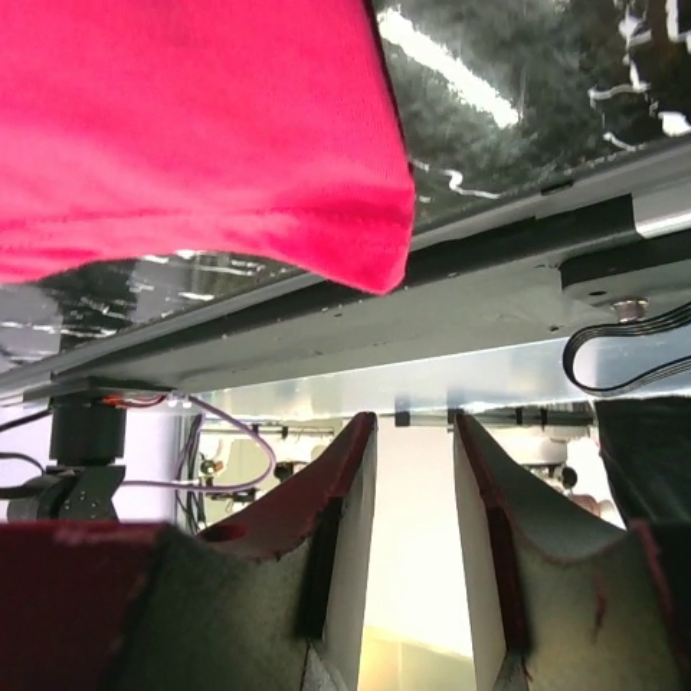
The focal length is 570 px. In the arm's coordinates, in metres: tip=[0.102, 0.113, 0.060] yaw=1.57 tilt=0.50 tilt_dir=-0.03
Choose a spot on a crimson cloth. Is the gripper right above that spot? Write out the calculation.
Crimson cloth: at (128, 128)
Spot straight below the gripper: (416, 221)
Error right in the picture: about -0.055 m
Error up in the picture: about 0.053 m
Picture right, in the arm's axes = (cos(yaw), sin(yaw)) = (cos(1.57), sin(1.57)) = (0.001, 1.000)
Picture up, in the arm's axes = (-sin(yaw), cos(yaw)) = (-1.000, 0.001)
Move = error right * picture right + error up * picture up = -0.055 * (0.001, 1.000) + 0.053 * (-1.000, 0.001) = (-0.053, -0.055) m
New position = tip + move = (0.102, 0.113) + (-0.053, -0.055) = (0.049, 0.058) m
Distance to move = sqrt((-0.053)^2 + (-0.055)^2) = 0.076 m
Lined up (within 0.02 m)? 0.076 >= 0.02, so no
